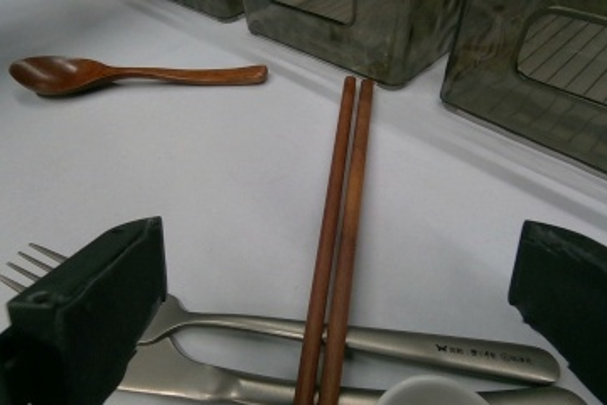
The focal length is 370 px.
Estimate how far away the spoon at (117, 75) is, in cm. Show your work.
True size ≈ 17.8 cm
Edges: (12, 75), (265, 75)
Size in the image = 265 − 12 = 253 px
Depth = focal length × true size ÷ size in the image = 370 × 17.8 ÷ 253 = 26.0 cm
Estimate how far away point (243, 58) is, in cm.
27.2
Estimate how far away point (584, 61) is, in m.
0.23
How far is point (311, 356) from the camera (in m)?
0.12
